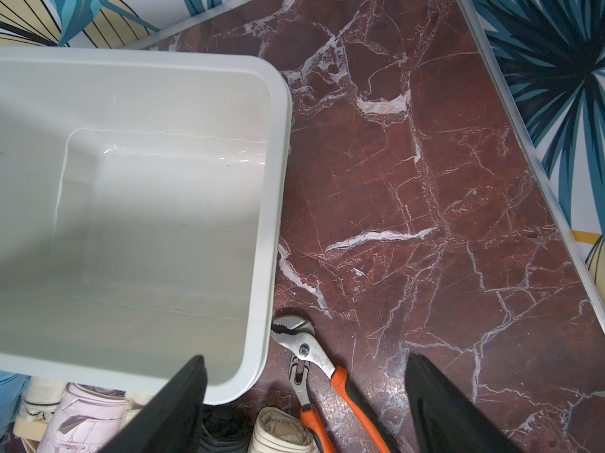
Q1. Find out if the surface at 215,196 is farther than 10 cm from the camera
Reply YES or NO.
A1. YES.

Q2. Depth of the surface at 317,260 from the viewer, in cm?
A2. I'd estimate 30.7 cm.

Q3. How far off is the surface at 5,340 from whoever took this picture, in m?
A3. Close to 0.192 m.

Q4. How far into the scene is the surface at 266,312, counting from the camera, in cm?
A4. 16.2 cm, roughly.

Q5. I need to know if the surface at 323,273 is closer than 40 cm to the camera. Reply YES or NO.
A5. YES.

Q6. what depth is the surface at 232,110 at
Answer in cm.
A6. 22.7 cm, roughly.

